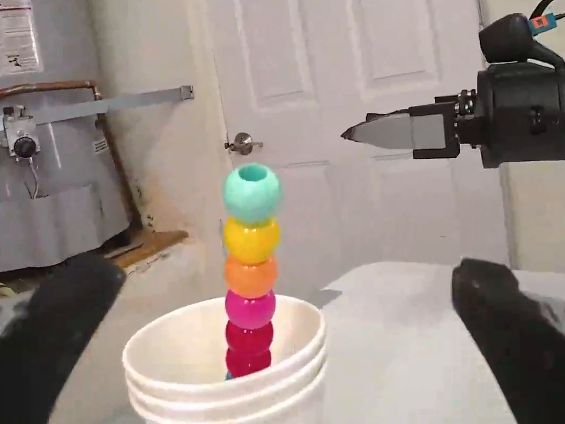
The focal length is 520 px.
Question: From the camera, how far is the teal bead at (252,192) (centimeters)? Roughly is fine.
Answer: ~14 cm

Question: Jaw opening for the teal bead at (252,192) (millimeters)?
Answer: ~16 mm

